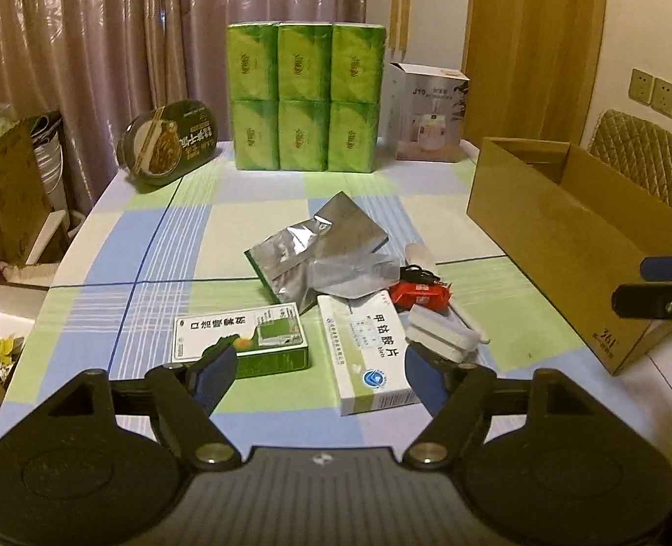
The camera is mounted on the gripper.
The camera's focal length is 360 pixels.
(1) What distance separates the white medicine box at <368, 352> from the camera? Use millimetres.
Solution: 293
(2) What's the distance to point <146, 71> from the camera position? Use millimetres.
Solution: 1173
(3) Give me the range from the camera to point <367, 293>. Use millimetres.
Solution: 351
(4) Quick one: depth of point <416, 3>? Use millimetres.
Solution: 823
(5) Guess how far point <399, 395> is from the lens. Use millimetres.
Solution: 269
